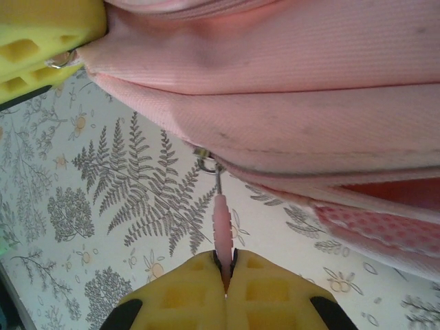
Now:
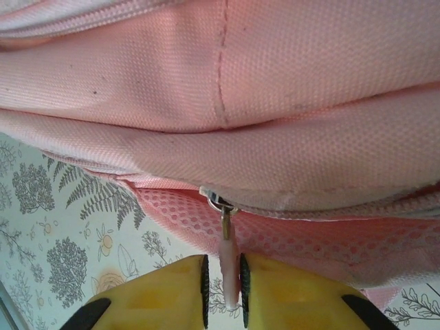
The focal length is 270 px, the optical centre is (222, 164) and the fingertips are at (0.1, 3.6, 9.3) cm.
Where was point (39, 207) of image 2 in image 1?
[77, 234]
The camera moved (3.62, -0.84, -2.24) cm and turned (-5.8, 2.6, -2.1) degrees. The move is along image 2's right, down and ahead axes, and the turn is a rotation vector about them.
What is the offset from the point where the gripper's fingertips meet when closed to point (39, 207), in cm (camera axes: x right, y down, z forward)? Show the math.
In image 1: (77, 234)
Lens distortion: small
Without the rotation = (77, 234) rotated by (5.8, -2.6, 2.1) degrees = (62, 201)
Parallax in x = 62 - 39 = 23 px
Pixels from centre = 62 - 222 = -160 px
Depth = (focal length · move right - pixels from centre · move ahead) / parallax = (270 · 3.62 - (-160) · (-2.24)) / 23 = (977.4 - 358.4) / 23 = 619 / 23 = 26.9 cm
Right of the camera ≈ -18.5 cm
Down from the camera ≈ 4.4 cm
Offset = (right, down, depth) - fingertips = (-18.5, 4.4, 26.9) - (0.1, 3.6, 9.3) = (-18.6, 0.8, 17.6) cm
Would the fingertips close on that exact spot? no
